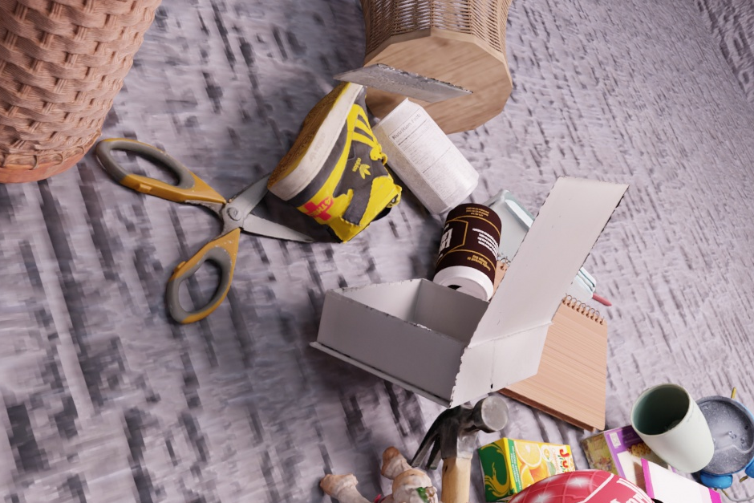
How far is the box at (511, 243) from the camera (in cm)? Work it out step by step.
Edge pixels: (486, 200), (586, 303)
True size across the line of sight ~ 19.6 cm
Size in the image = sqrt((586 - 486)**2 + (303 - 200)**2) = 144 px
Focal length ~ 740 px
Depth = focal length * true size / size in the image = 740 * 19.6 / 144 = 100.7 cm
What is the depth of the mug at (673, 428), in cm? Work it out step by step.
Edge pixels: (643, 391), (707, 465)
True size across the line of sight ~ 12.9 cm
Size in the image = sqrt((707 - 643)**2 + (465 - 391)**2) = 98 px
Depth = focal length * true size / size in the image = 740 * 12.9 / 98 = 97.4 cm
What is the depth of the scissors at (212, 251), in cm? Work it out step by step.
Edge pixels: (102, 139), (221, 303)
True size across the line of sight ~ 18.7 cm
Size in the image = sqrt((221 - 102)**2 + (303 - 139)**2) = 203 px
Depth = focal length * true size / size in the image = 740 * 18.7 / 203 = 68.2 cm
